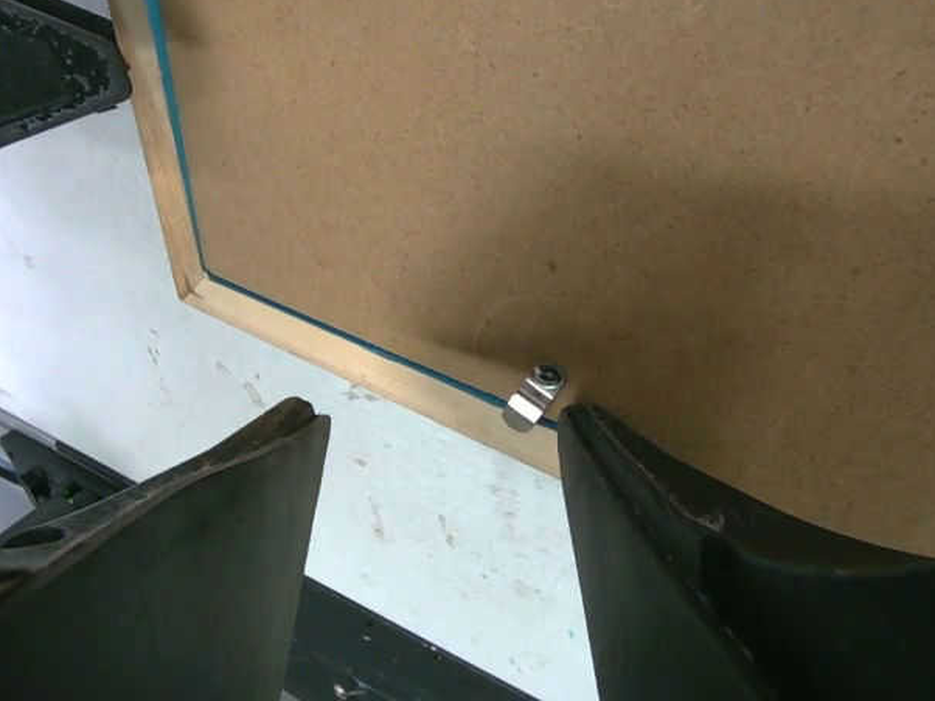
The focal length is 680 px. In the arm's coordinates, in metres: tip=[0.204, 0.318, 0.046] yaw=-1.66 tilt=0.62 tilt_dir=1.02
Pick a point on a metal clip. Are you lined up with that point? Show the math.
Metal clip: at (533, 395)
Where the gripper would land if it went straight down: (483, 364)
Offset right in the picture ≈ 0.016 m
Offset up in the picture ≈ 0.001 m
Picture right, in the arm's axes = (cos(yaw), sin(yaw)) = (cos(-1.66), sin(-1.66)) = (-0.089, -0.996)
Picture up, in the arm's axes = (-sin(yaw), cos(yaw)) = (0.996, -0.089)
Move = offset right · picture right + offset up · picture up = 0.016 · (-0.089, -0.996) + 0.001 · (0.996, -0.089) = (0.000, -0.016) m
Goal = tip + move = (0.204, 0.318) + (0.000, -0.016) = (0.204, 0.302) m
Length of the move = √(0.000² + (-0.016)²) = 0.016 m
Lined up (within 0.02 m)? 0.016 < 0.02, so yes
